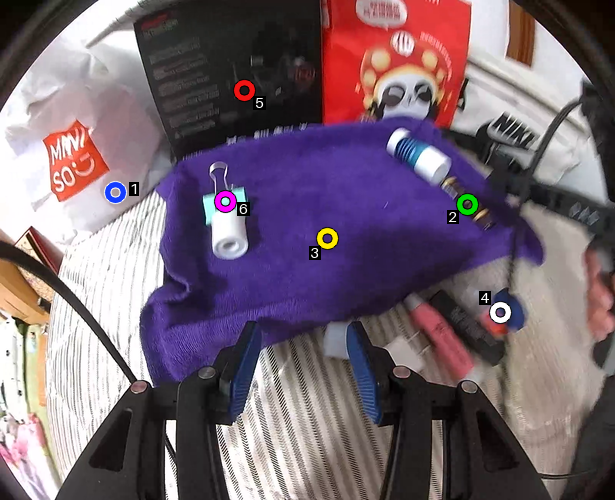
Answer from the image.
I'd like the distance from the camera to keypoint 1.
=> 20.8 cm.
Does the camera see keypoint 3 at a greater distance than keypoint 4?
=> Yes.
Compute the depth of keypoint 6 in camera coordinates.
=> 20.5 cm.
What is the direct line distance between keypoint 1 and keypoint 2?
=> 40.6 cm.
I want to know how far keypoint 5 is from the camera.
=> 21.7 cm.
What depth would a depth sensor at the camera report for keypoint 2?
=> 20.5 cm.
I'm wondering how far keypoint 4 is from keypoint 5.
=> 33.7 cm.
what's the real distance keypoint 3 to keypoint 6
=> 9.9 cm.
